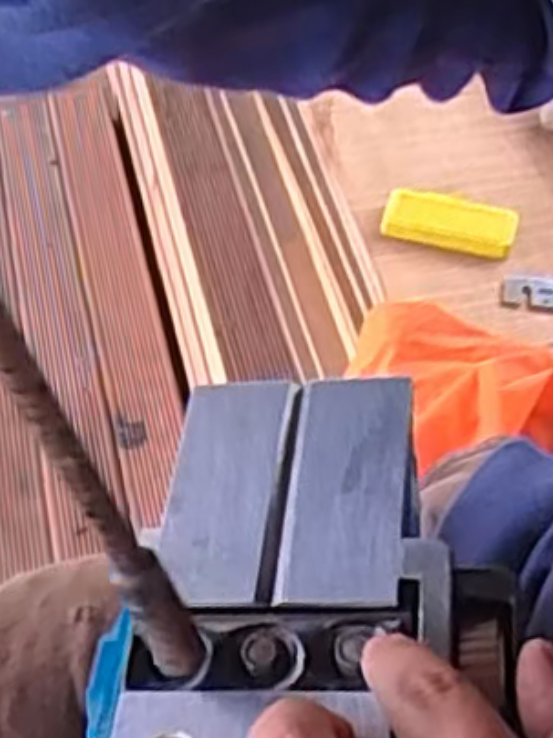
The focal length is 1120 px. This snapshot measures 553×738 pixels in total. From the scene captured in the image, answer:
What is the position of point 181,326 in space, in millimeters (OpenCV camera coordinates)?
(-86, -38, 1026)

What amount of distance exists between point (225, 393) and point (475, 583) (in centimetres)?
11.1

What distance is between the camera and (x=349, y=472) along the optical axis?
0.343 metres

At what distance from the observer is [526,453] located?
0.469m

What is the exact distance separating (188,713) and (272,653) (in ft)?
0.094

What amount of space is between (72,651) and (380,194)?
50.9cm

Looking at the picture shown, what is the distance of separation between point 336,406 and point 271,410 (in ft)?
0.072

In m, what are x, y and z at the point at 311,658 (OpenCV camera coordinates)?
(0.009, 0.079, 0.302)

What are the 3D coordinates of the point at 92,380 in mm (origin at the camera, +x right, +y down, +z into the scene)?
(-168, 12, 1024)

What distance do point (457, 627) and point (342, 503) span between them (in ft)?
0.182

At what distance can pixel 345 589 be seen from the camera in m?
0.312

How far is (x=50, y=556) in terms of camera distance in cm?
100.2

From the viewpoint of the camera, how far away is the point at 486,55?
34.5 cm

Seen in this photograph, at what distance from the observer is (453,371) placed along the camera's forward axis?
70.4 cm

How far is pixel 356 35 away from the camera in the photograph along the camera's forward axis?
11.82 inches

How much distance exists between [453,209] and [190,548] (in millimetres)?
519

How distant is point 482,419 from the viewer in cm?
65.6

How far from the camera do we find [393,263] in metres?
0.785
